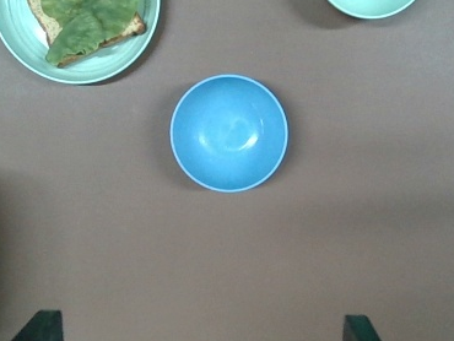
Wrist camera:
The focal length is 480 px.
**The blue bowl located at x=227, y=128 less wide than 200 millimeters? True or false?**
True.

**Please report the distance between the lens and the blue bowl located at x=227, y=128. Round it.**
Roughly 0.59 meters.

